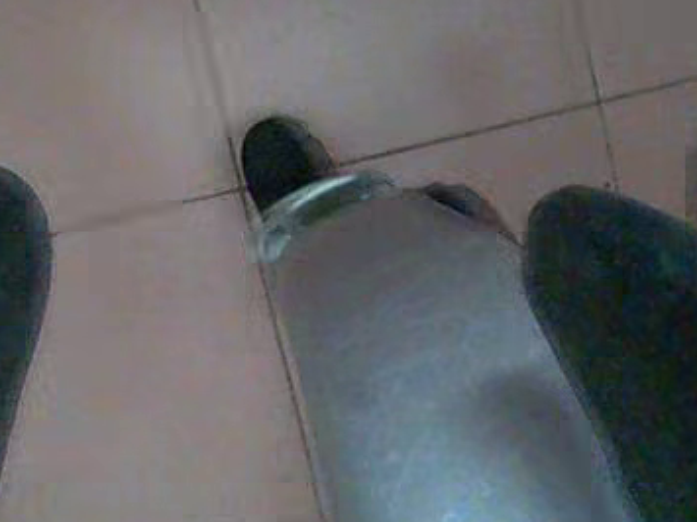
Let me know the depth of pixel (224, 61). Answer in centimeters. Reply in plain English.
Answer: The camera sees pixel (224, 61) at a depth of 61.9 cm.
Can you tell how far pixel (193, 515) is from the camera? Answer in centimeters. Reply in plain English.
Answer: In camera coordinates, pixel (193, 515) has a depth of 68.3 cm.
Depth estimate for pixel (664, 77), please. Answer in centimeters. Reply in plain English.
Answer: Pixel (664, 77) is at a depth of 65.3 cm.
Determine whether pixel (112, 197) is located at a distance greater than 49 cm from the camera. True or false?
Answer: true
